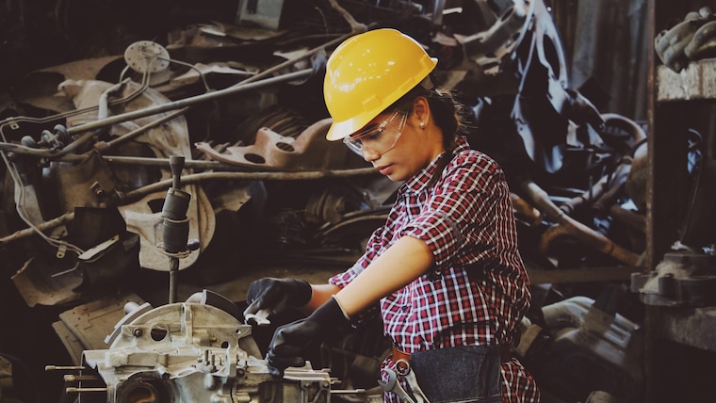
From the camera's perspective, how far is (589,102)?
5553 millimetres

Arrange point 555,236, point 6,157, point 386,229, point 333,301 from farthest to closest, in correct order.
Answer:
point 555,236
point 6,157
point 386,229
point 333,301

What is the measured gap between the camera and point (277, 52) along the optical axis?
4.73m

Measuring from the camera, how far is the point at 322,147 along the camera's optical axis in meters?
4.18

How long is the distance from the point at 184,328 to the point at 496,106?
3.49 metres

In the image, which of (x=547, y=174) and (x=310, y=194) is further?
(x=547, y=174)

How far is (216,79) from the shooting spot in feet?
15.1

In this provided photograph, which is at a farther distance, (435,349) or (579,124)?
(579,124)

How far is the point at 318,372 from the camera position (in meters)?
2.03

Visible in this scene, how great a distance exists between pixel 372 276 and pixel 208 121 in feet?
9.76

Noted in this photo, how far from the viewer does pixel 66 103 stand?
4.42 meters

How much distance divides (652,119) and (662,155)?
7.3 inches

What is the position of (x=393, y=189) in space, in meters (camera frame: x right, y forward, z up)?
(0.19, 4.26, 0.06)

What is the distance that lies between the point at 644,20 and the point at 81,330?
597cm

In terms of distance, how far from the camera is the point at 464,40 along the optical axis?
5.04 meters

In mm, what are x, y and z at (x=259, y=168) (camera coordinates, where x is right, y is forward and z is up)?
(-502, 4089, 171)

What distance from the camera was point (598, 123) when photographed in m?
5.61

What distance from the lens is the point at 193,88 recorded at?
179 inches

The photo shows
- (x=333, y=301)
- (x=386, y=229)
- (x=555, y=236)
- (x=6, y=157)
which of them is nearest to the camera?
(x=333, y=301)

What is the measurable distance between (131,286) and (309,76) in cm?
147

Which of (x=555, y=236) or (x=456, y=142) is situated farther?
(x=555, y=236)

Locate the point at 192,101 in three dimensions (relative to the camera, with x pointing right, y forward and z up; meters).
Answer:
(-0.85, 4.14, 0.52)

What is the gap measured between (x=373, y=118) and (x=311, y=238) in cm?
233
